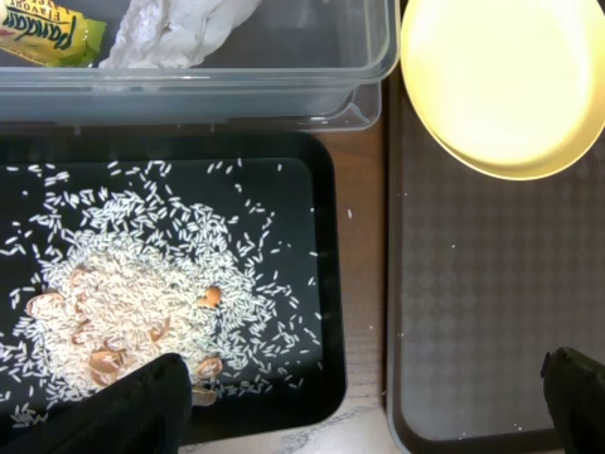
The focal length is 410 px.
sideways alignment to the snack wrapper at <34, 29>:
left 19.8 cm
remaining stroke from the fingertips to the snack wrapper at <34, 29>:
20.0 cm
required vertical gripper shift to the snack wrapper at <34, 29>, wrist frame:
up 7.2 cm
